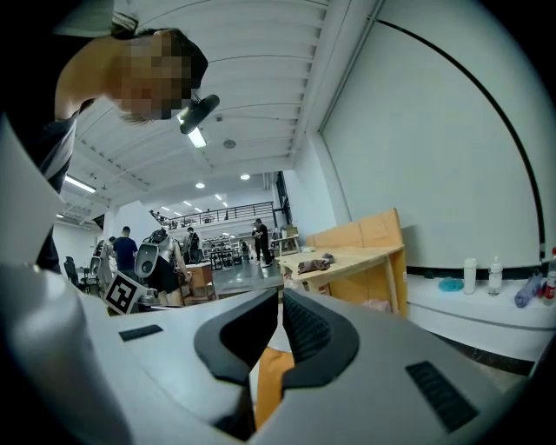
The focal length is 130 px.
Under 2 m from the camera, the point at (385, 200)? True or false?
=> true
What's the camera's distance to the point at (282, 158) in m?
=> 2.95 m
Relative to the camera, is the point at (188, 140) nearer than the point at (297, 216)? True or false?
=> true
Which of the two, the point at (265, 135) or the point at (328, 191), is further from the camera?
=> the point at (265, 135)
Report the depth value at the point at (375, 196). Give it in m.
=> 1.15 m
